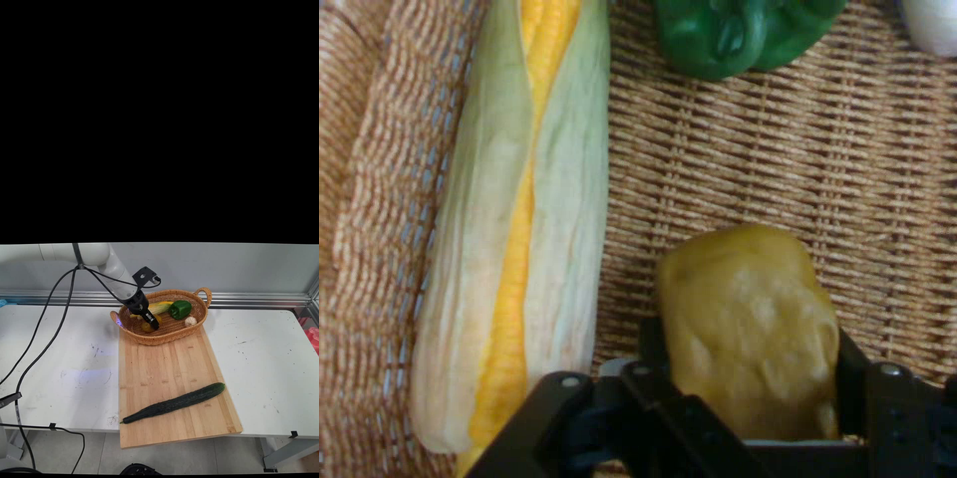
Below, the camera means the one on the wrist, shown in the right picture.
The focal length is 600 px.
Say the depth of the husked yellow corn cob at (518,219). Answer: 17.6 cm
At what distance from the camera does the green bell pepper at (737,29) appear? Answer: 20.9 cm
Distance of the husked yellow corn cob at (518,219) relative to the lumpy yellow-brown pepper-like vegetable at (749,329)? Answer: 7.3 cm
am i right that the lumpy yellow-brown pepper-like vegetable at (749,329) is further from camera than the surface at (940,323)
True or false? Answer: false
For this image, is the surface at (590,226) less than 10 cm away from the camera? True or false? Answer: false
